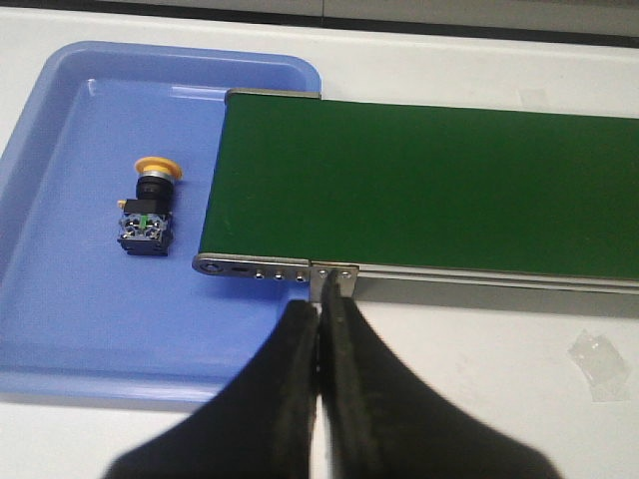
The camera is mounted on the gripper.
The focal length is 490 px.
<question>In the unaltered camera image, is the button at pixel <148, 205> to the right or left of the gripper?</question>
<answer>left</answer>
<question>Of two statements, 'the button at pixel <148, 205> is left of the centre' and 'the button at pixel <148, 205> is right of the centre', which is false, the first or the second?</question>
<answer>the second</answer>
